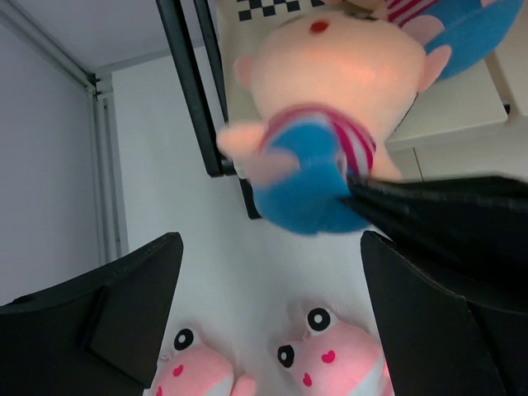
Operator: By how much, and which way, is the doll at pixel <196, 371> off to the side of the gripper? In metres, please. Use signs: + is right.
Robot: -0.088
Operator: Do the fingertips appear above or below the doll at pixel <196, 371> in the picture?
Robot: above
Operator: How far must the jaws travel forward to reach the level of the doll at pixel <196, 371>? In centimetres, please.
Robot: 0.7
